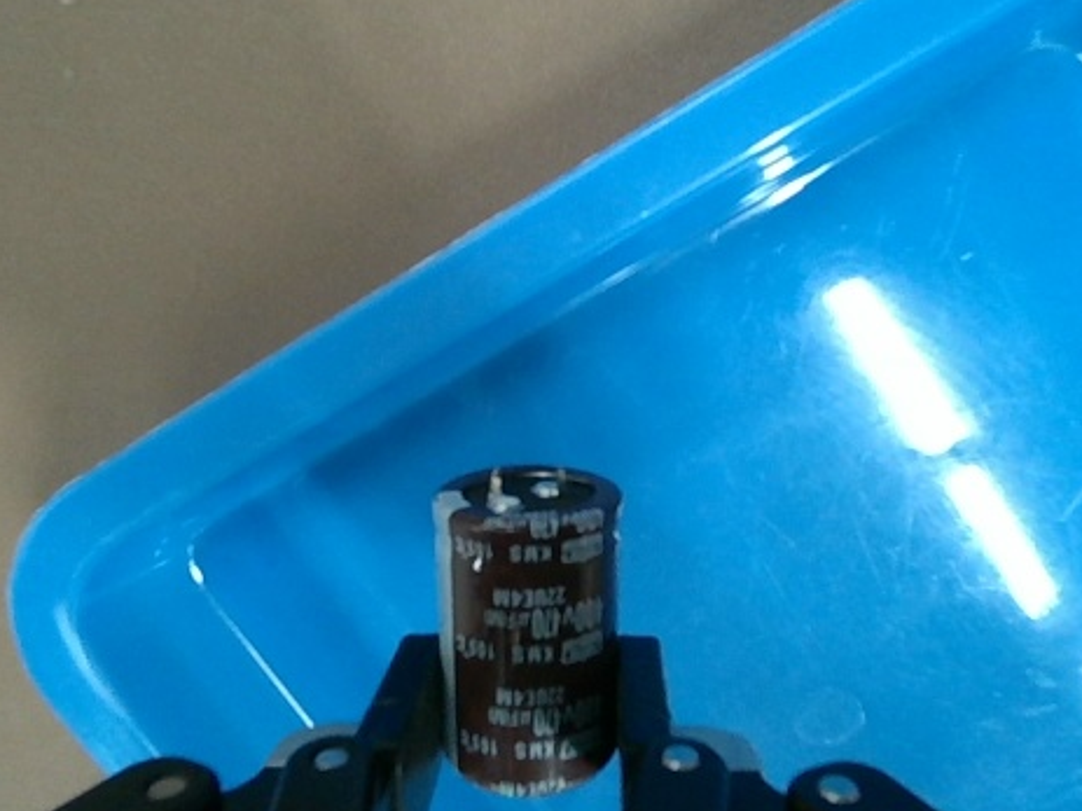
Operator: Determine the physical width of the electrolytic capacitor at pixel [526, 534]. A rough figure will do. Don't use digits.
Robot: Three centimetres
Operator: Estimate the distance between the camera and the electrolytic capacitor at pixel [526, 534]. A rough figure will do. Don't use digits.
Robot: Thirteen centimetres
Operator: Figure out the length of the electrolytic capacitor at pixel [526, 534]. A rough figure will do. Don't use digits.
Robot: Five centimetres
